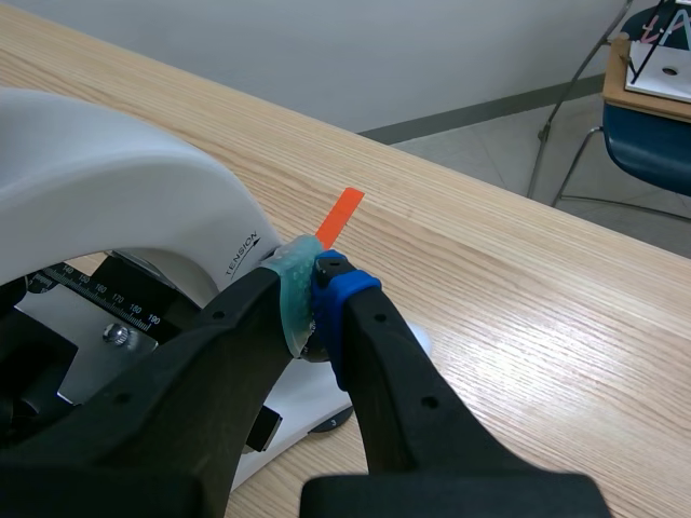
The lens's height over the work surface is 34.6 cm.
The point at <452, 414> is 27.7 cm above the work surface.
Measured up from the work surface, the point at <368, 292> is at 25.1 cm.
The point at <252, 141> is 0.0 cm above the work surface.
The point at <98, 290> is 18.7 cm above the work surface.
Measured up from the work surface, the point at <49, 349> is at 18.5 cm.
